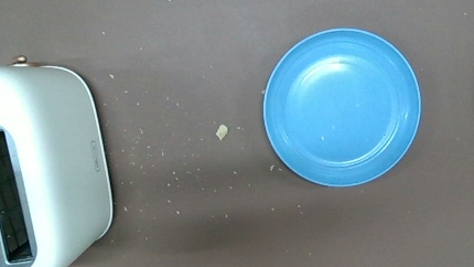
If the robot picked up the plate at pixel <342, 104>, would it need to carry it left or right to reach the toaster?
Answer: left
Is a gripper opening of 10 inches too small to fit around the plate at pixel <342, 104>? Yes or no?
Answer: no
